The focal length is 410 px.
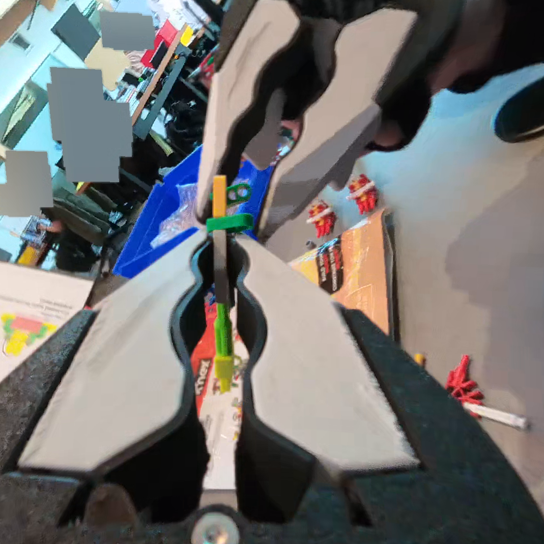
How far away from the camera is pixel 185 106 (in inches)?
127.56

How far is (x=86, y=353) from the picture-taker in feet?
0.260

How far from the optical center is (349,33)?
0.544ft

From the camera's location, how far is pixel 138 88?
2.656 meters

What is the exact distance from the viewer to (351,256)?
400mm

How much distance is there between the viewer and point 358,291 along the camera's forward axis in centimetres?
37.2

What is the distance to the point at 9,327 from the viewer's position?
1.355ft

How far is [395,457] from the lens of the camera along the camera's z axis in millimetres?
67
